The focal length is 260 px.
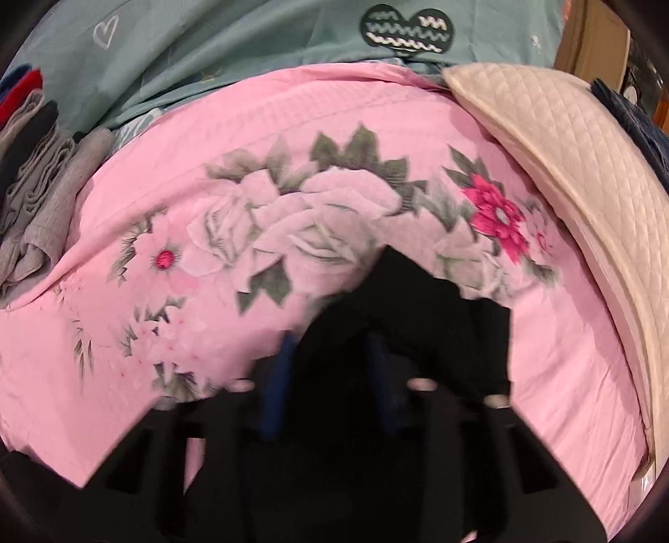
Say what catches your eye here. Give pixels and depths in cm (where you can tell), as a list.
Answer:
- black pants [417,308]: 13.4 cm
- pink bedspread [167,375]: 11.9 cm
- cream quilted cover [565,147]

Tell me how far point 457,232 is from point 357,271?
0.082 metres

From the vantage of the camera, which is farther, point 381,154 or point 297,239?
point 381,154

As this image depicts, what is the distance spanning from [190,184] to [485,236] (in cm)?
23.0

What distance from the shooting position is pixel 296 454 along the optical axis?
0.345 feet

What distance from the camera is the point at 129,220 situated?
16.1cm

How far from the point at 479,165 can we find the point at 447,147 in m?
0.037

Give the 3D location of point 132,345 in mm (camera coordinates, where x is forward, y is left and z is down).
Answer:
(125, 128, 47)

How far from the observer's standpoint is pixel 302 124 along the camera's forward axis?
0.632 feet

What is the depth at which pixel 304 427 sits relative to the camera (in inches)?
4.21

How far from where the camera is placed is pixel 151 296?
14.1 cm

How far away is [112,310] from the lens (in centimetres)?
13.5

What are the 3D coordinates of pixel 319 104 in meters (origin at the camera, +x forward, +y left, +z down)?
(0.211, 0.011, -0.164)

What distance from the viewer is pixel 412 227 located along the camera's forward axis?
16.6cm

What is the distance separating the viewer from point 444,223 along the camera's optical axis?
0.170m

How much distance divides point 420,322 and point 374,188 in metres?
0.102

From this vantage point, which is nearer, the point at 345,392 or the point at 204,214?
the point at 345,392

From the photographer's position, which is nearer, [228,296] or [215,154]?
[228,296]
